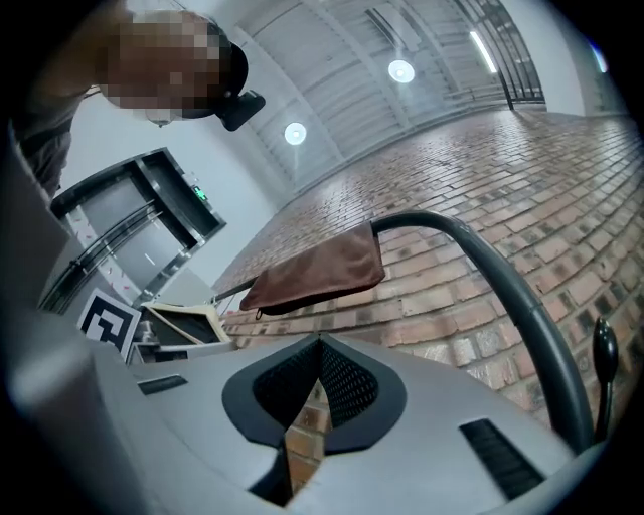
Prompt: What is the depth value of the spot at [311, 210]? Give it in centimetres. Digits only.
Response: 162.0

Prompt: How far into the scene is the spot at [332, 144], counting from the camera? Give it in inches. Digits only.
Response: 138.8

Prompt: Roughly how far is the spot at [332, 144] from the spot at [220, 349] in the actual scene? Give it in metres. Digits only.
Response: 4.620

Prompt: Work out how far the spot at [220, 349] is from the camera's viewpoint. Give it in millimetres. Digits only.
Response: 154

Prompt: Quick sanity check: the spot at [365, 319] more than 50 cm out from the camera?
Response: No.

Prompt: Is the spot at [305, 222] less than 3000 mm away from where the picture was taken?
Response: Yes.

